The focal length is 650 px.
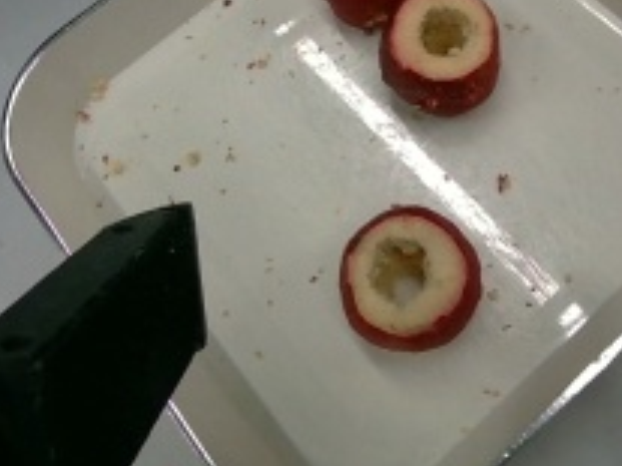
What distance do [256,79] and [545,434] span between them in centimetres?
11.5

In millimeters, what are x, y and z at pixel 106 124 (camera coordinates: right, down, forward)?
(-55, -30, 187)

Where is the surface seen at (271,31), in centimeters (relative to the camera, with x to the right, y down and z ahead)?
(-1.0, -5.6, 18.2)

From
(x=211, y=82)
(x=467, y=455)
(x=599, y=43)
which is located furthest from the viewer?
(x=211, y=82)

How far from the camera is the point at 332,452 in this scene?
147 mm

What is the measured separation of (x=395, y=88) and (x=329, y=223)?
0.121ft

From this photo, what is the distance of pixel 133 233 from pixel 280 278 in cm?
7.7

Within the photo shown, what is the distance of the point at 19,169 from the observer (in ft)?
0.557

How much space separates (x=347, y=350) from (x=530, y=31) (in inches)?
3.69

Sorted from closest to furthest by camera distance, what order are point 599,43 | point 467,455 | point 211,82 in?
point 467,455 → point 599,43 → point 211,82

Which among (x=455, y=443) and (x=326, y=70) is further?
(x=326, y=70)

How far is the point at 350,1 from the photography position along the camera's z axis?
16.2 centimetres

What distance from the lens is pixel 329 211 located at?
0.533ft

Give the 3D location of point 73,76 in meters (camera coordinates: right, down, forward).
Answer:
(-0.063, -0.043, 0.186)

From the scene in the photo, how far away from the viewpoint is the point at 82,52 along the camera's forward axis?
7.22 inches

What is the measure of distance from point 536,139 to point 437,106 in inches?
1.05

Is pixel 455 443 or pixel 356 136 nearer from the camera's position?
pixel 455 443

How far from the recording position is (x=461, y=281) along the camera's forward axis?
129 millimetres

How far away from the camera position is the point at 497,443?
0.417 ft

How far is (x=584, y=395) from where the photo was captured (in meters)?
0.138

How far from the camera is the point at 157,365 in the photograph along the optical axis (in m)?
0.084

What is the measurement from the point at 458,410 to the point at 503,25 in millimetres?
98

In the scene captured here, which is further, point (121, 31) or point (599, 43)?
point (121, 31)
